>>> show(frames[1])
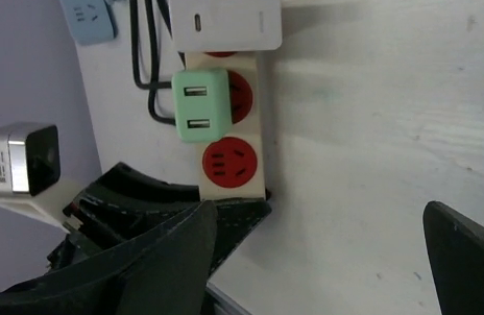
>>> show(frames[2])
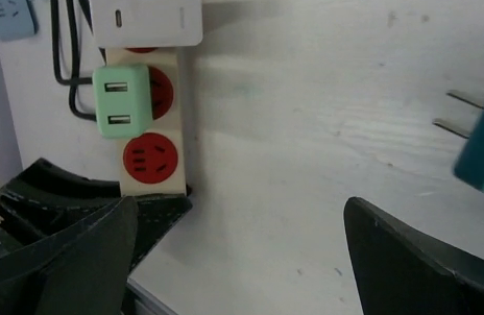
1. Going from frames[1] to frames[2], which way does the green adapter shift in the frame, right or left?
left
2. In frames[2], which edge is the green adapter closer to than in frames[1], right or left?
left
